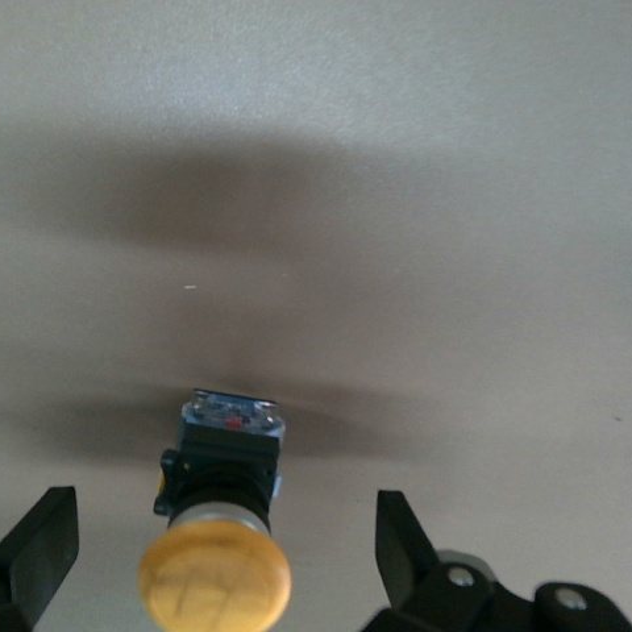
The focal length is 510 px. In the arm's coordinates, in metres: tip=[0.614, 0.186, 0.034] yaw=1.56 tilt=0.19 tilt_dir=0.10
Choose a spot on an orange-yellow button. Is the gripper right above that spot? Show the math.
Orange-yellow button: pixel (213, 576)
Going straight down, the gripper lands at: (231, 503)
Error right in the image: about -0.003 m
Error up in the image: about 0.010 m (measured parallel to the ground, though from here the point appears below the landing spot)
Image right, in the arm's axes = (cos(yaw), sin(yaw)) = (cos(1.56), sin(1.56)) = (0.011, 1.000)
Image up, in the arm's axes = (-sin(yaw), cos(yaw)) = (-1.000, 0.011)
Move = error right * image right + error up * image up = -0.003 * (0.011, 1.000) + 0.010 * (-1.000, 0.011) = (-0.010, -0.003) m
Target = tip + move = (0.614, 0.186) + (-0.010, -0.003) = (0.604, 0.183) m
Distance to move = sqrt((-0.010)^2 + (-0.003)^2) = 0.010 m
Lined up (within 0.02 m)? 0.010 < 0.02, so yes
